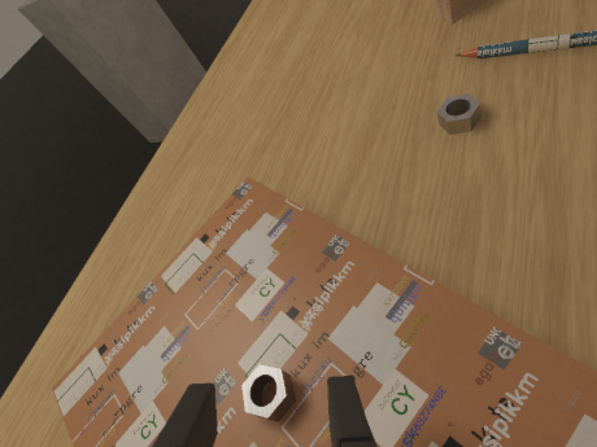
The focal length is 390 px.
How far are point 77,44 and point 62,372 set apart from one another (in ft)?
5.221

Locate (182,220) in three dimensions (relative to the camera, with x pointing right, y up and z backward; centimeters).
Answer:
(-8.0, 0.2, -27.3)

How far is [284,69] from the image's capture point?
0.327m

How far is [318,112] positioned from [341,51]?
0.219 feet

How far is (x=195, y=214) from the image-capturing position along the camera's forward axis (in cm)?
27.1

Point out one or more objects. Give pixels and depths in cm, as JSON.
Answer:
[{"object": "book", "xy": [317, 328], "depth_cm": 15.2}, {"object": "nut", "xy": [458, 108], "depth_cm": 21.9}, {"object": "pen", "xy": [553, 43], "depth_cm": 21.4}]

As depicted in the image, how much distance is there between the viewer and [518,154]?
0.192 meters

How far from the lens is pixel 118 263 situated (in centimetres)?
27.6

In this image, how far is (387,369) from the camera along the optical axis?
13.3cm

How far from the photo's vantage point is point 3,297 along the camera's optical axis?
5.602 ft

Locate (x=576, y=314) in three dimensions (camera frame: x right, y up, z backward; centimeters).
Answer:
(10.3, -3.4, -14.5)

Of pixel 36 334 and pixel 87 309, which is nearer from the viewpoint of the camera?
pixel 87 309

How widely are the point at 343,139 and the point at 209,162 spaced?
0.349 ft

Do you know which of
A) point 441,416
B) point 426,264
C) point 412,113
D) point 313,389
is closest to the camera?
point 441,416

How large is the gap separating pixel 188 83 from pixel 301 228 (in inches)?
73.37

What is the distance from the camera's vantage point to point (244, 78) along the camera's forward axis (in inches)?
13.63

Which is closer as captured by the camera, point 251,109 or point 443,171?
point 443,171

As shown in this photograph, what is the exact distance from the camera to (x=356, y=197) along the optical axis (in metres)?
0.220
